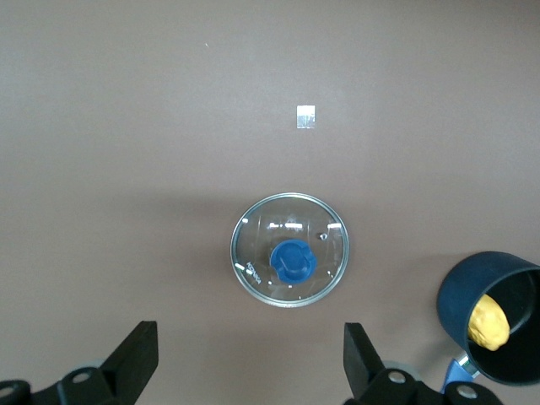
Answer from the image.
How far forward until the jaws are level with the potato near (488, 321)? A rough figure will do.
281 mm
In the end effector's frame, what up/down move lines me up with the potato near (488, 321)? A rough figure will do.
125 mm down
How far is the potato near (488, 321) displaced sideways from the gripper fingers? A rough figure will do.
312 mm to the right
